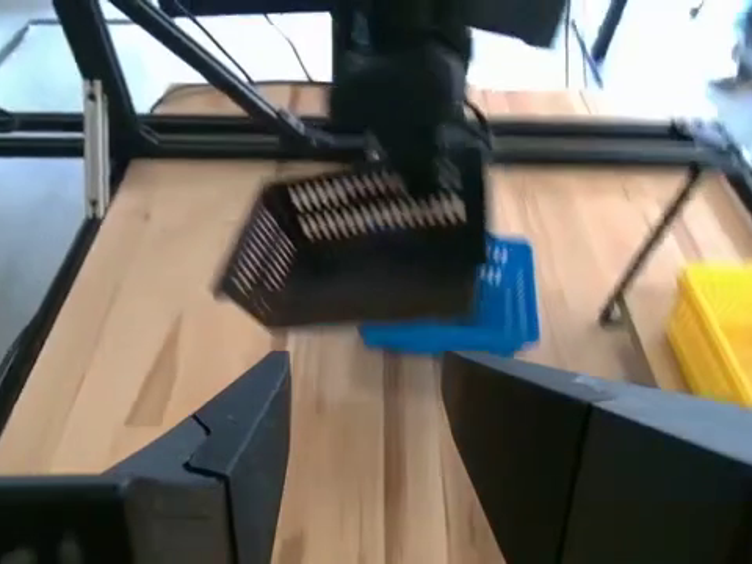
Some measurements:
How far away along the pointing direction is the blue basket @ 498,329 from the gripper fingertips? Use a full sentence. In the pointing direction, the distance still to close between the jaws and the blue basket @ 498,329 is 311 mm.
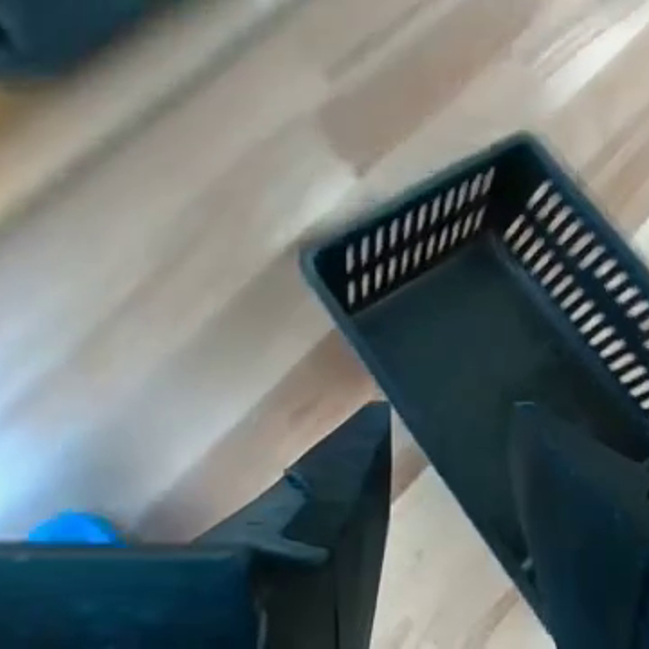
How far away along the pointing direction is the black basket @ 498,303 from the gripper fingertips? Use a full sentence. In the pointing direction, the distance still to close between the jaws and the black basket @ 498,303 is 208 mm.
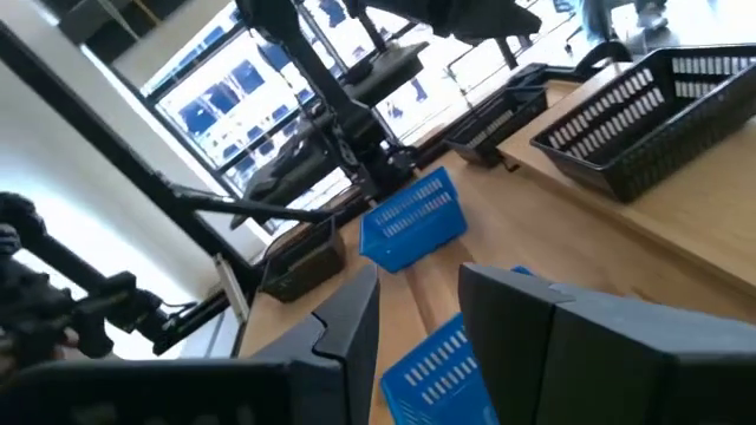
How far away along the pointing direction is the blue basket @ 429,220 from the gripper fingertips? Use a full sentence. In the pointing direction, the distance still to close between the jaws and the blue basket @ 429,220 is 365 mm.
